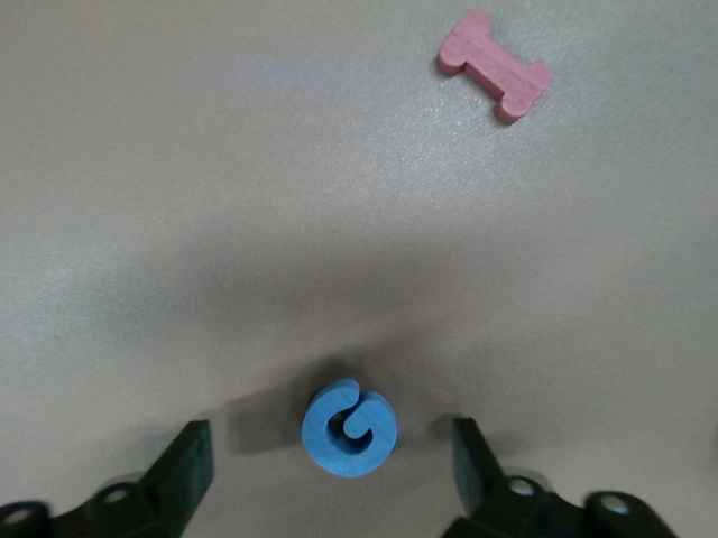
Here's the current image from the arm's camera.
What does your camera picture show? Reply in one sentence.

It shows a blue curled piece that looks like a letter and a pink bone-shaped piece on a plain greyish surface, with two black gripper fingers at the bottom.

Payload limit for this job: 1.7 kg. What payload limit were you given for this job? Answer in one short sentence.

The payload limit is 1.7 kg.

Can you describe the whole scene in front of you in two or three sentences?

I am looking at a mostly bare, greyish surface with soft shadows on it. A blue curled piece sits near the bottom between my two black gripper fingers, and a pink piece shaped like a bone or a letter I lies toward the upper right.

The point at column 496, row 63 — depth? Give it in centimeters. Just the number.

12.7

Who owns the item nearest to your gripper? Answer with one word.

Unknown

